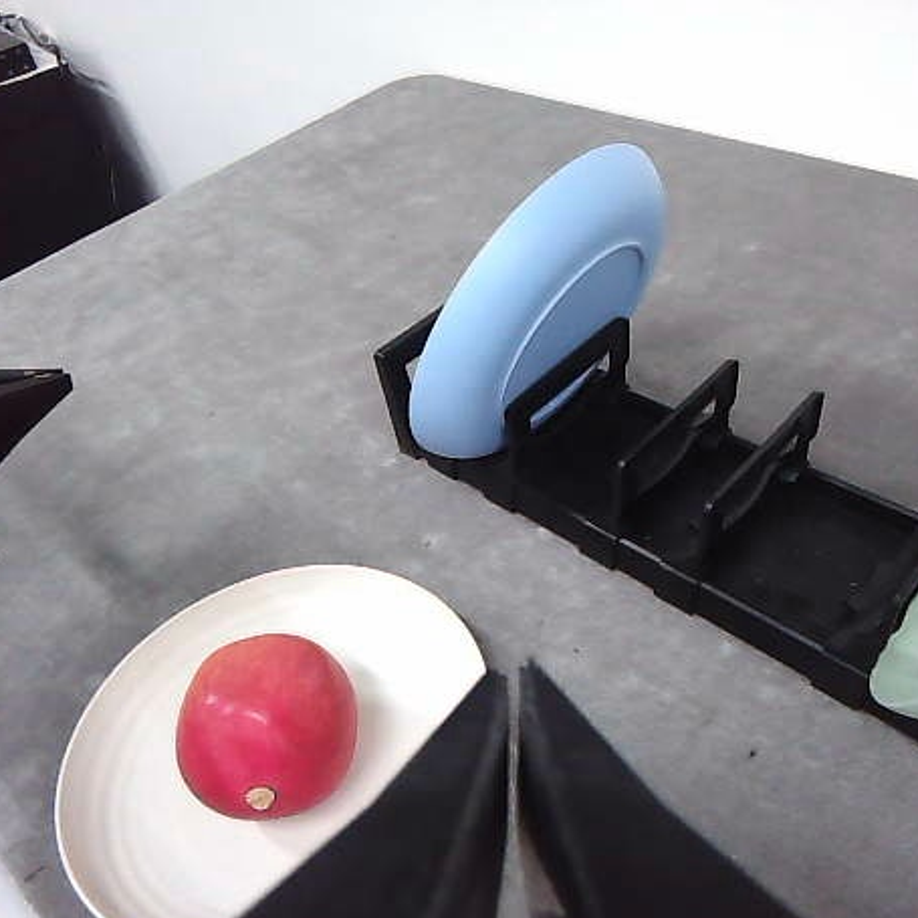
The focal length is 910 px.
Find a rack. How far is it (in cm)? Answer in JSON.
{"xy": [759, 543], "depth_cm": 49.4}
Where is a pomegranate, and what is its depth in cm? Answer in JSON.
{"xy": [265, 737], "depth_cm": 37.5}
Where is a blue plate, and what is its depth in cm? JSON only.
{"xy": [565, 267], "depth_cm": 44.1}
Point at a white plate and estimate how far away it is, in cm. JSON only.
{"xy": [166, 872], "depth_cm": 40.2}
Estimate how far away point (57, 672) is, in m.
0.500
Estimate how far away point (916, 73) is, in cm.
71.7
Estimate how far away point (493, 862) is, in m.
0.103
